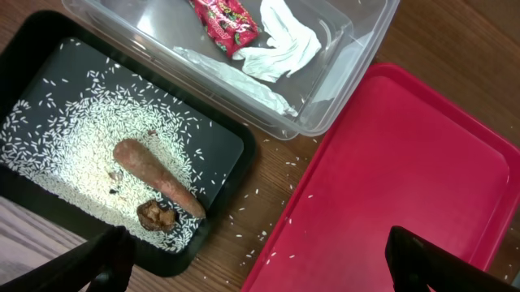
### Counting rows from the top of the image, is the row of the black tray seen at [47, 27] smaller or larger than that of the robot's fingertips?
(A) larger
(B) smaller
B

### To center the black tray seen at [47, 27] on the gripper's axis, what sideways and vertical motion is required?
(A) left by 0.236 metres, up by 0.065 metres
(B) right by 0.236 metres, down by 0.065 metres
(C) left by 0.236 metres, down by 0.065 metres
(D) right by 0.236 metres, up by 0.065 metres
A

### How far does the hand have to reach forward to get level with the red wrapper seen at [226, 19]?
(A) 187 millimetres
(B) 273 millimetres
B

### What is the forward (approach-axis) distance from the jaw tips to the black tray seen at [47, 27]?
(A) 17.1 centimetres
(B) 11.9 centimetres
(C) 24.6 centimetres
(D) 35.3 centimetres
C

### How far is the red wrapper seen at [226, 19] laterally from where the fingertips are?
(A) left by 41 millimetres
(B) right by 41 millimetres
A

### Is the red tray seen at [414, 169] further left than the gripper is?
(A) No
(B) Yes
A

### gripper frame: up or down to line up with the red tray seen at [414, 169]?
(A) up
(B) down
B

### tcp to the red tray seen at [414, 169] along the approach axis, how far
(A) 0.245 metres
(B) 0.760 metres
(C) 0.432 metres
A

